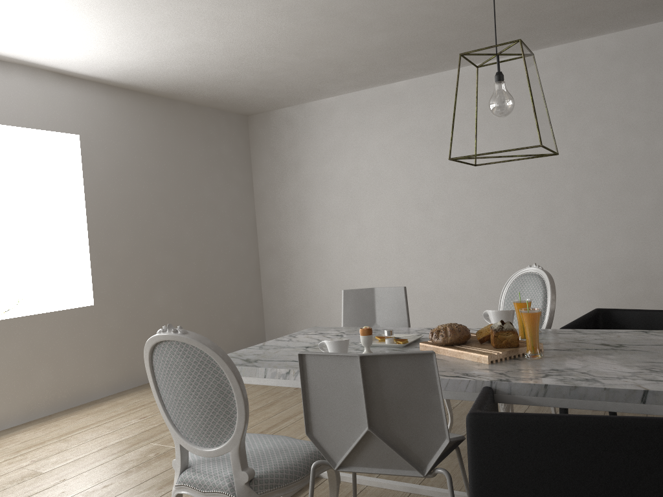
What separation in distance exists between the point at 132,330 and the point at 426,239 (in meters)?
2.56

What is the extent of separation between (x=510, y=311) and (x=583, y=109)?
8.69 ft

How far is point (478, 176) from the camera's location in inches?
187

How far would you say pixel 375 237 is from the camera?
17.3 feet

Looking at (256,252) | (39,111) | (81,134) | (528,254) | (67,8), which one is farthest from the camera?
(256,252)

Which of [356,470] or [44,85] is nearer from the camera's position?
[356,470]

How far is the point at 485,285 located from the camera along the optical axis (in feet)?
15.7

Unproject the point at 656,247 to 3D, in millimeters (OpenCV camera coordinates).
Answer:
(2336, -7, 4131)

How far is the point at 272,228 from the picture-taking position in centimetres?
586

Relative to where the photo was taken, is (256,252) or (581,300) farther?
(256,252)

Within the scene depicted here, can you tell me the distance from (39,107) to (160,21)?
4.13 feet

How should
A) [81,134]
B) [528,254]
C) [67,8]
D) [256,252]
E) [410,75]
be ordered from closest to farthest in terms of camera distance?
[67,8] → [81,134] → [528,254] → [410,75] → [256,252]

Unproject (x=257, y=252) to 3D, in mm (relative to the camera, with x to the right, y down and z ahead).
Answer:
(-768, 37, 5947)

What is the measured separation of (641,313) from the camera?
265 centimetres

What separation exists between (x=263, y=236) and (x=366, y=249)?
120 cm

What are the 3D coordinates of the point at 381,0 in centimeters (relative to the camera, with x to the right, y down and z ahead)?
(29, -142, 330)

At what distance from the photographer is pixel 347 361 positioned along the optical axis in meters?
1.45

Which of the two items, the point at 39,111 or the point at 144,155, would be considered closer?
the point at 39,111

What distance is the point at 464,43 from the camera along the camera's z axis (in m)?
4.17

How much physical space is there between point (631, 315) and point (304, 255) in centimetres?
344

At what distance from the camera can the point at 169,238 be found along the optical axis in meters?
4.93

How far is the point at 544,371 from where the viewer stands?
1.73m

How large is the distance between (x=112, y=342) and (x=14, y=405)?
0.82m
